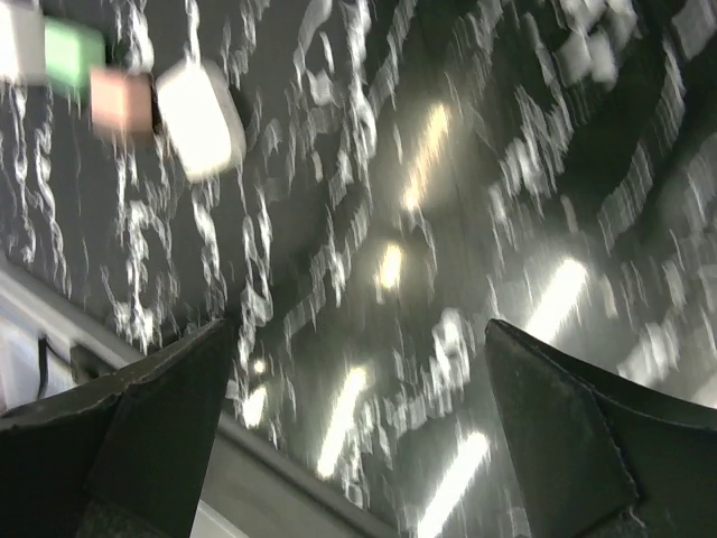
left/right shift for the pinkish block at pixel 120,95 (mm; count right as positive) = -176
